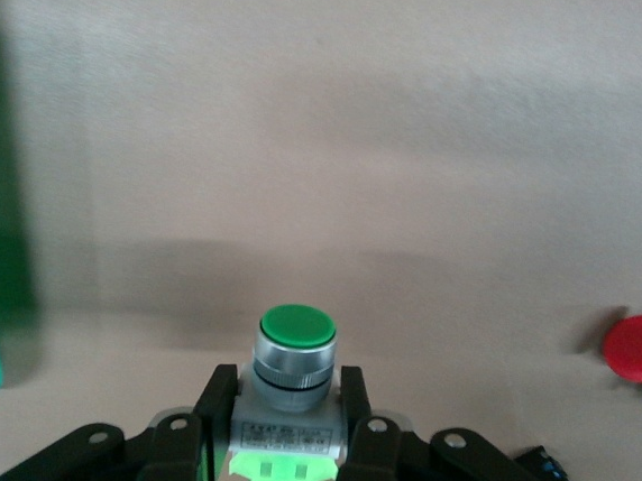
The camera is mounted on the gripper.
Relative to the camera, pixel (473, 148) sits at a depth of 8.3in.
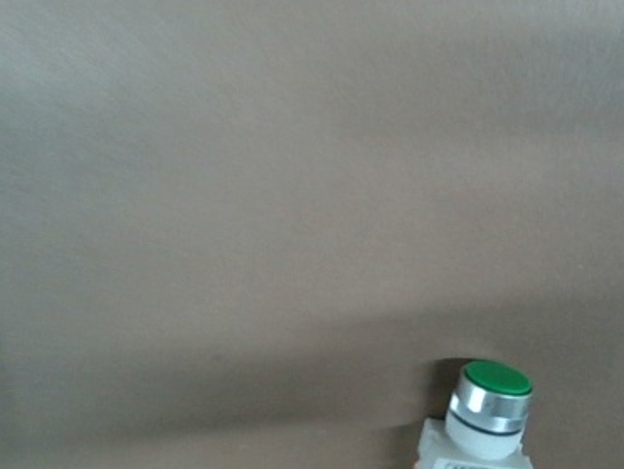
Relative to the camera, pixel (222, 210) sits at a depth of 8.9in.
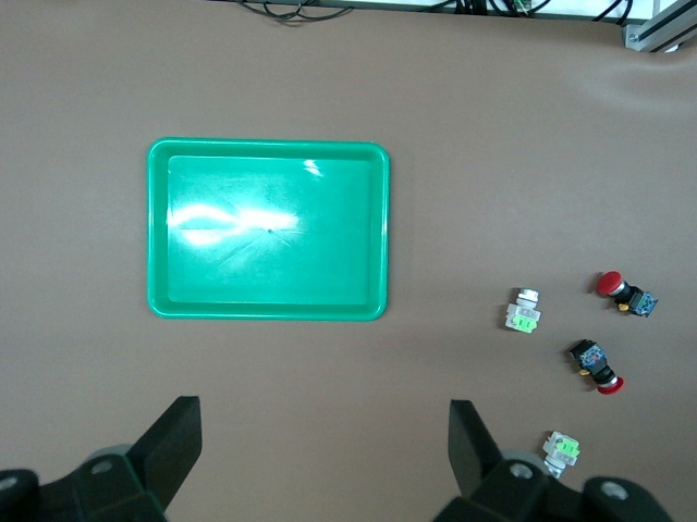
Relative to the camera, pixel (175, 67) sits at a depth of 23.5in.
